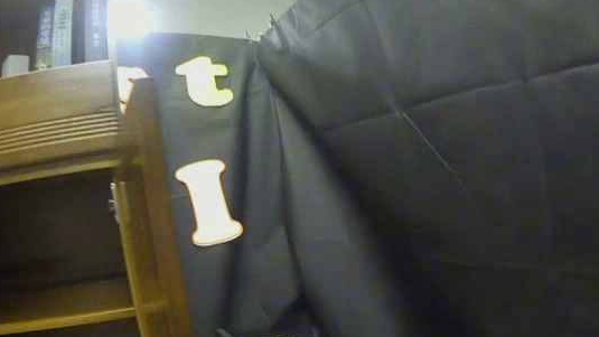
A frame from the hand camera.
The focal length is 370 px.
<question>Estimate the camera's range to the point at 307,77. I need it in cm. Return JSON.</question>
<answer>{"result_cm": 124.3}</answer>
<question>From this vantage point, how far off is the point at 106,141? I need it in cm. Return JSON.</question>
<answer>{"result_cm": 40.3}</answer>
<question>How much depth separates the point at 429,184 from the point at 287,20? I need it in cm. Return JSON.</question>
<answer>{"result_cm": 54.5}</answer>
